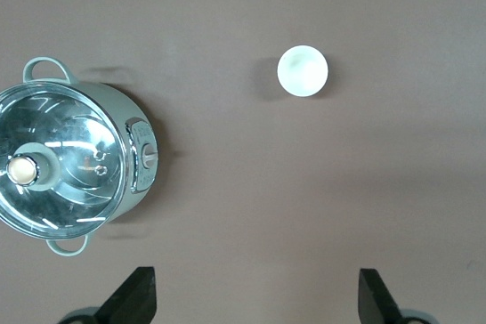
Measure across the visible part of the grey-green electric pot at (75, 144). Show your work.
True size ≈ 26.6 cm
Opposite edges: (20, 230), (105, 84)
Size in the image = √((105 - 20)² + (230 - 84)²) = 169 px
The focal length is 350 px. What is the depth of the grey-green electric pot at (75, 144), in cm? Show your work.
Distance from the camera = focal length × true size / size in the image = 350 × 26.6 / 169 = 55.1 cm
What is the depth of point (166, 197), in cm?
65.6
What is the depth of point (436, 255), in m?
0.656
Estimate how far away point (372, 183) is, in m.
0.638
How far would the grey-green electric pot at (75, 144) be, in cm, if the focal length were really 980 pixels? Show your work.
Distance from the camera = focal length × true size / size in the image = 980 × 26.6 / 169 = 154.2 cm
